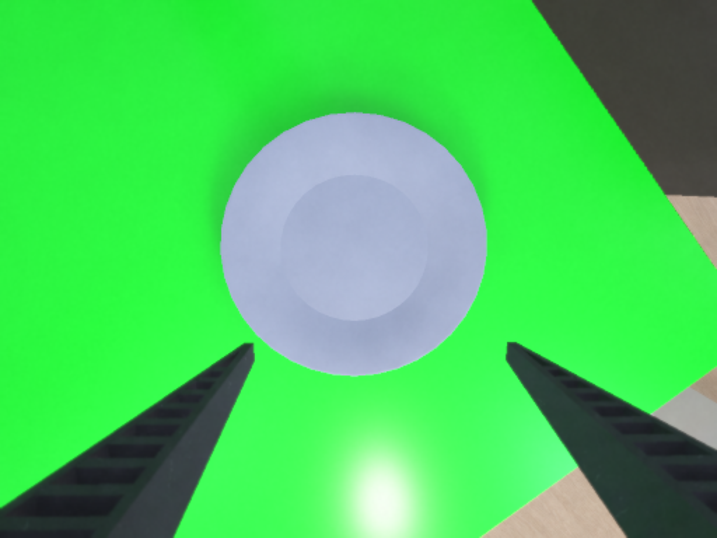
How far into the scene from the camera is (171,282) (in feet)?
1.408

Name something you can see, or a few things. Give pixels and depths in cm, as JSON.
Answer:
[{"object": "plate", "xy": [353, 244], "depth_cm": 42.2}]

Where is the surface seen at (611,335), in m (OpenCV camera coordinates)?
(0.284, 0.075, 0.455)

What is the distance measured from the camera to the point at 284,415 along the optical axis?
1.527ft

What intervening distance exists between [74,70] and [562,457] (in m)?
0.667

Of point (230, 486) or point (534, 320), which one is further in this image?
point (230, 486)

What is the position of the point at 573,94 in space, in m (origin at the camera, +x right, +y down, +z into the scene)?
(0.212, -0.172, 0.400)

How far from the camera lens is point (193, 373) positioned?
0.452m

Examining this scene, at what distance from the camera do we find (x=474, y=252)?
412 millimetres

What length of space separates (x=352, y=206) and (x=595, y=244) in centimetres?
26.3

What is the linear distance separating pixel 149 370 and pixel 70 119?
0.267 m

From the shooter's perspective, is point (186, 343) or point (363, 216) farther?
point (186, 343)

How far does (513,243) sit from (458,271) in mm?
68

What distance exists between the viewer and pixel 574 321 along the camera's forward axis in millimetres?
450

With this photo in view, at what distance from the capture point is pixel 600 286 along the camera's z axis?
0.443 meters

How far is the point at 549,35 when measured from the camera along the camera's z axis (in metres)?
0.388

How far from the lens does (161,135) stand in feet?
1.305
